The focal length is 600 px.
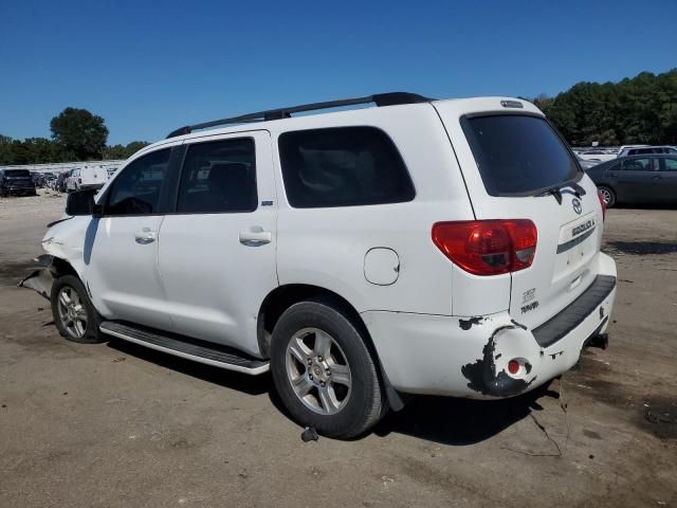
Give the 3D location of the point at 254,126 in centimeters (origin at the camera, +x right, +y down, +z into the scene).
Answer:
(-56, -84, 394)

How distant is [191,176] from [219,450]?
1.95m

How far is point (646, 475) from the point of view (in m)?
3.03

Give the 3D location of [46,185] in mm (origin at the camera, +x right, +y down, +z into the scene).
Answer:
(-27820, -6490, 56688)

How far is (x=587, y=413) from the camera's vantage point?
377 centimetres

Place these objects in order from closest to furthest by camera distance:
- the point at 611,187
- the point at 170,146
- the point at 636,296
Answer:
1. the point at 170,146
2. the point at 636,296
3. the point at 611,187

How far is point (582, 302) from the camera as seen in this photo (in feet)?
12.0

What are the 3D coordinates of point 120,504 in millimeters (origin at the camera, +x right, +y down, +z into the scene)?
(-1082, 1240, 2953)

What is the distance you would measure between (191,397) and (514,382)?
238 centimetres

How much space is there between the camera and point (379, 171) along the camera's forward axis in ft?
10.7

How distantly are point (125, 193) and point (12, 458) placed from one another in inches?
87.1

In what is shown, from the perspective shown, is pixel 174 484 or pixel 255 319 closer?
pixel 174 484

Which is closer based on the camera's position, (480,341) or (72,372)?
(480,341)

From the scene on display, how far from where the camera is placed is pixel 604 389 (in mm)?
4117

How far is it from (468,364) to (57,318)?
4.42 meters

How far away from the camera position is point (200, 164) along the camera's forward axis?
4.30 m

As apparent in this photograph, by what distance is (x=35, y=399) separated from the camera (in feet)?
14.3

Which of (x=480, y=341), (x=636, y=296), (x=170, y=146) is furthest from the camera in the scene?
(x=636, y=296)

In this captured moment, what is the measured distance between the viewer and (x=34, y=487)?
313 centimetres

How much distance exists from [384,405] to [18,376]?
3.22 meters

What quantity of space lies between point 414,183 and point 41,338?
454 cm

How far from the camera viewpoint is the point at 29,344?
571 centimetres

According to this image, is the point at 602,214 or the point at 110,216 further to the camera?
the point at 110,216
